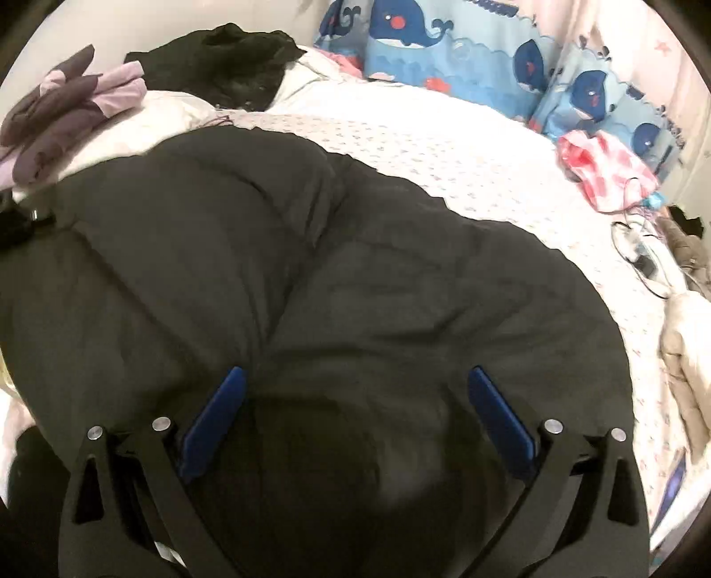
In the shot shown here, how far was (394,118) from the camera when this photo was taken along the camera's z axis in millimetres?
590

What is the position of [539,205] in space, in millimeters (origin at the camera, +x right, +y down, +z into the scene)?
(349, -157, 410)

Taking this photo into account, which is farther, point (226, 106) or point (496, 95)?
point (496, 95)

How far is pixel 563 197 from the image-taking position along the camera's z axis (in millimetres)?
460

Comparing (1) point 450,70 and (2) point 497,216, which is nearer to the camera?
(2) point 497,216

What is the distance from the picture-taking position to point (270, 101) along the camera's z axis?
593 millimetres

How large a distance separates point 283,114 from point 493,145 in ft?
1.783

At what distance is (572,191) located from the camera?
49.0 cm

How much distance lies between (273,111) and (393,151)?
37.4cm

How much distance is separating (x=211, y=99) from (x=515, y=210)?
2.499 feet

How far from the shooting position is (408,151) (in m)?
0.473

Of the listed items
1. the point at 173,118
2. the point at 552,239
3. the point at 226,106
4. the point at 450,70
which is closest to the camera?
the point at 552,239

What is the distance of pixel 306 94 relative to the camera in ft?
2.089

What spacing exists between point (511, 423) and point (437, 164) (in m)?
0.476

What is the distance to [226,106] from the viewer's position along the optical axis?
1.822 ft

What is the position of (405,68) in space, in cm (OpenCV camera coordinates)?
(18.6, -78.4, 72.6)

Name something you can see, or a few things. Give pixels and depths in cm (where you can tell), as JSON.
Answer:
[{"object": "crumpled garment", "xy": [221, 62]}, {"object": "bed", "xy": [467, 147], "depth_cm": 55.1}, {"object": "padded jacket", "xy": [310, 266]}]

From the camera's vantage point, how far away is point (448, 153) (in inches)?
19.72
